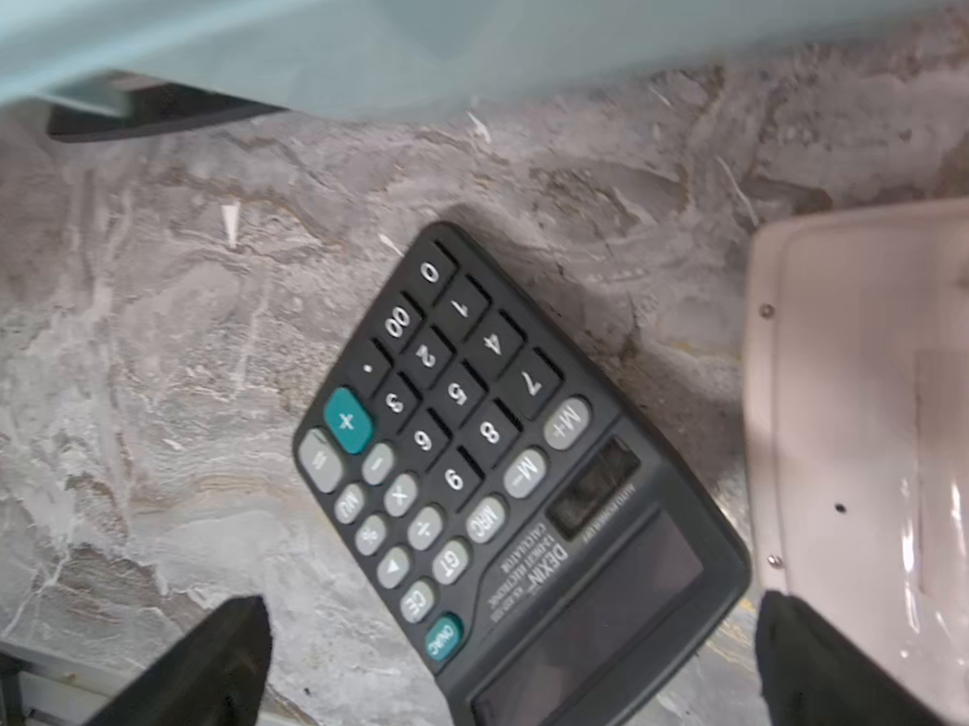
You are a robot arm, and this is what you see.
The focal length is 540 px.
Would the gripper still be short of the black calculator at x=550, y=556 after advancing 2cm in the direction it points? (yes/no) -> Yes
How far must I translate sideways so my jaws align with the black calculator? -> Right: 1.0cm
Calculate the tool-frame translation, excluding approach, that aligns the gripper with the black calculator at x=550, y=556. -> Right: 1.0cm; down: 5.1cm
